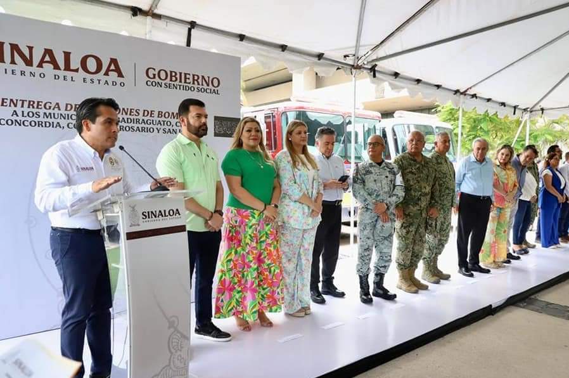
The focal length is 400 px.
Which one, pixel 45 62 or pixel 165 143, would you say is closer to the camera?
pixel 45 62

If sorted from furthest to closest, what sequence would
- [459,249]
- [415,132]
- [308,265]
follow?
[459,249]
[415,132]
[308,265]

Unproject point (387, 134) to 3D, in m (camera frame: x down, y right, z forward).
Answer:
(-1.08, 2.05, 8.04)

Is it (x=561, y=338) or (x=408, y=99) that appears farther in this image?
(x=408, y=99)

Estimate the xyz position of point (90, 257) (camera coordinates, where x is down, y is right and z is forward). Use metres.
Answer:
(0.31, -0.87, 1.81)

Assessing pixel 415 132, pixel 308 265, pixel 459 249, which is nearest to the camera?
pixel 308 265

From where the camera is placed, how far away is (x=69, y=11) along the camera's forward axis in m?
2.68

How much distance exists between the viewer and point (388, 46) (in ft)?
12.4

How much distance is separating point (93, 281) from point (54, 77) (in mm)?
1476

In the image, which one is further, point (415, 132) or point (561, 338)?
point (415, 132)

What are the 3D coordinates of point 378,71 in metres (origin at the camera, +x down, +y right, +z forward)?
(-1.22, 0.98, 4.20)

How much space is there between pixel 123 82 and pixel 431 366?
2745 millimetres

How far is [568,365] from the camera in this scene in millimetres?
2471

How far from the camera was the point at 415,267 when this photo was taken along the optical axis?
12.3ft

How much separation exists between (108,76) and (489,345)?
3.17m

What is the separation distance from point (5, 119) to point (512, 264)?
16.7ft

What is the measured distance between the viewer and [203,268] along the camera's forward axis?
8.18 ft

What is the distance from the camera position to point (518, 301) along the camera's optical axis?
3.65 m

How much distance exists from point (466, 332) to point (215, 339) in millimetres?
1826

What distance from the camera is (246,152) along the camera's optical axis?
264 cm

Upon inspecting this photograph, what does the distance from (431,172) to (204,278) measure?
227 centimetres

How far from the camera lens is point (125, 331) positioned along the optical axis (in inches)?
65.2

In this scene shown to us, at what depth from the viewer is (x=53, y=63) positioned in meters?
2.56
